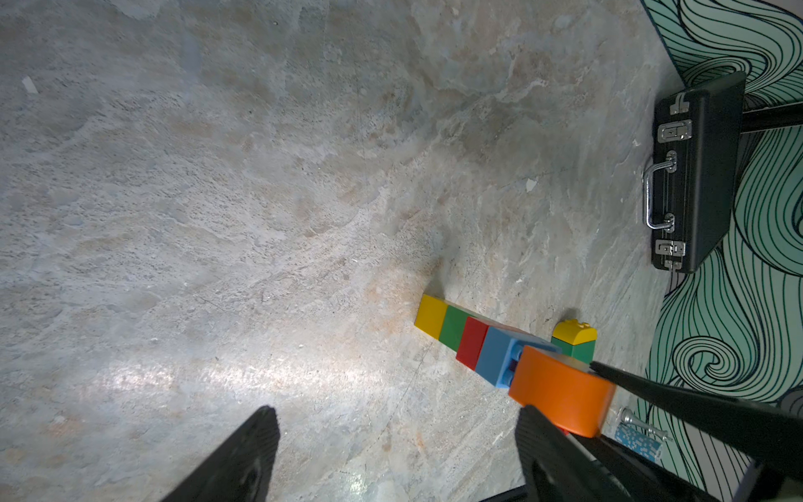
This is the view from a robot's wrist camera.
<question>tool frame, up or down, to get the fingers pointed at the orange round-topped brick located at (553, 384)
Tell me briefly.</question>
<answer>Move down.</answer>
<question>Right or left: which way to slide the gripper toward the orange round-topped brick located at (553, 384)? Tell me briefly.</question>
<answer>Right.</answer>
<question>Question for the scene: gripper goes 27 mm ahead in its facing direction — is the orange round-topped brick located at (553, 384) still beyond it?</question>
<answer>yes</answer>
